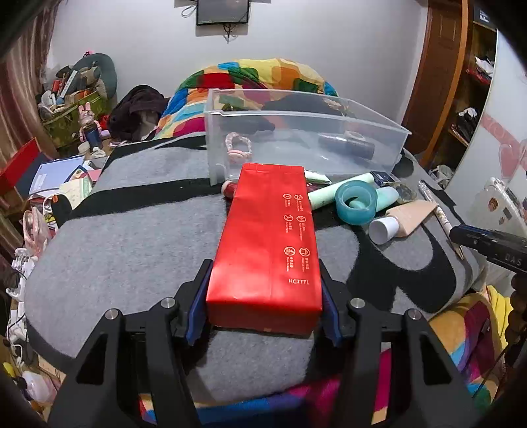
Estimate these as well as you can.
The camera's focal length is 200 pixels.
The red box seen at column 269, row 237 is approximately 0.05 metres in width.
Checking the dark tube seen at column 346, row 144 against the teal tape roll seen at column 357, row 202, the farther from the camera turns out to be the dark tube.
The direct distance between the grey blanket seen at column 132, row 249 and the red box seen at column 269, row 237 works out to 0.11 metres.
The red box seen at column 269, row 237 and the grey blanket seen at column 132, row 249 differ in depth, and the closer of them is the red box.
